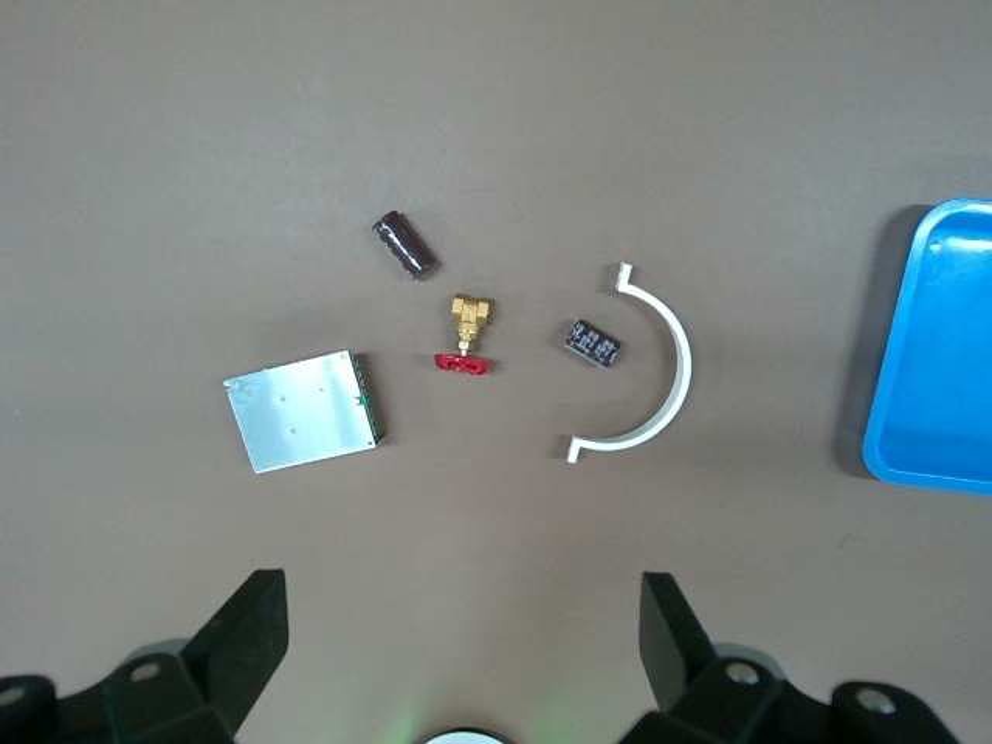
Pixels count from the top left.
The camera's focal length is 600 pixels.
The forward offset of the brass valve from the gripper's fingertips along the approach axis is forty-one centimetres.
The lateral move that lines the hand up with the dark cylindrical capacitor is nine centimetres to the left.
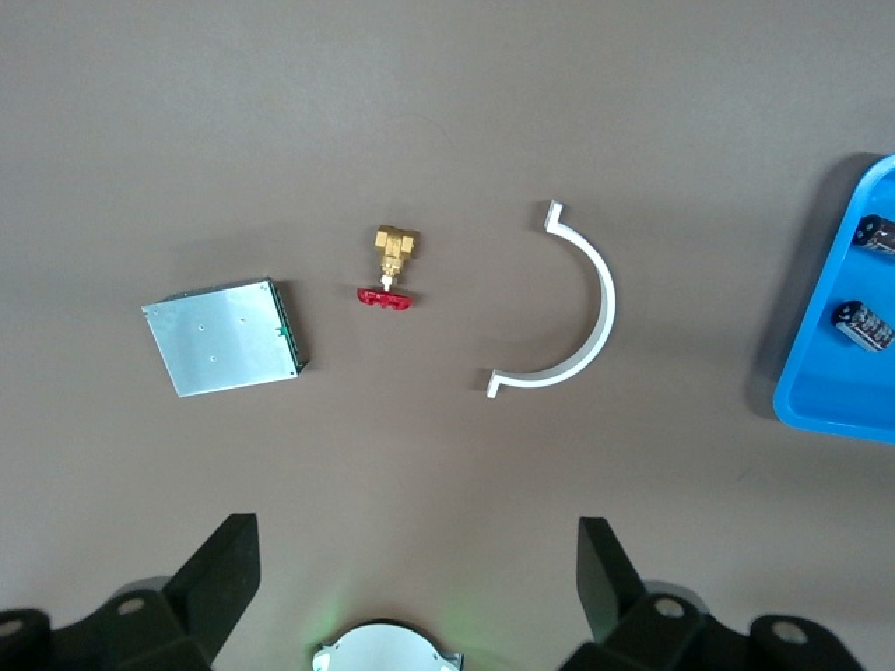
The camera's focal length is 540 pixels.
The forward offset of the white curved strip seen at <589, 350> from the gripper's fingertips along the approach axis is thirty-six centimetres.
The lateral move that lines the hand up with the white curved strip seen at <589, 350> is fourteen centimetres to the right.
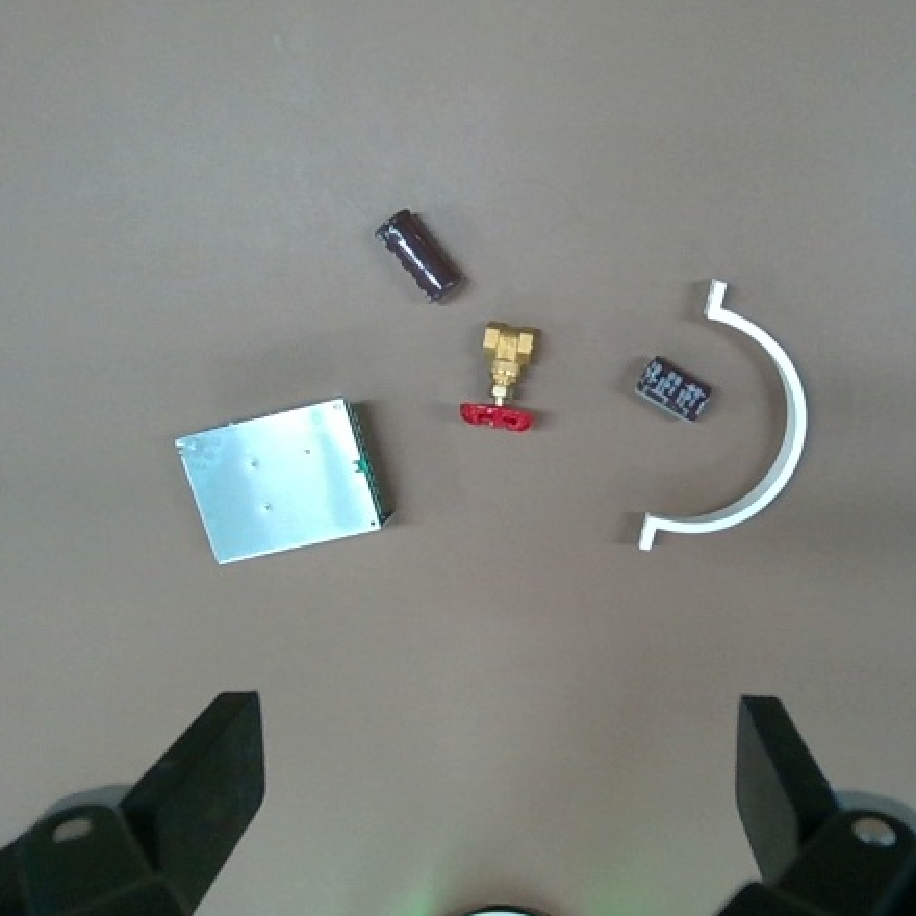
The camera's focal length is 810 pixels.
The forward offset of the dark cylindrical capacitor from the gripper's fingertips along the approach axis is forty-one centimetres.
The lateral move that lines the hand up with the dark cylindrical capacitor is nine centimetres to the left.
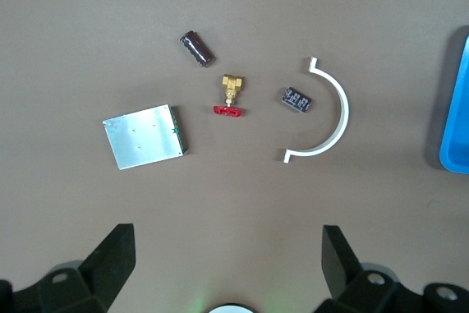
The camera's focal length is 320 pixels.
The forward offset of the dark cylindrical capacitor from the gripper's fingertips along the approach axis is forty-one centimetres.
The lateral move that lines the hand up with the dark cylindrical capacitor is eight centimetres to the left.
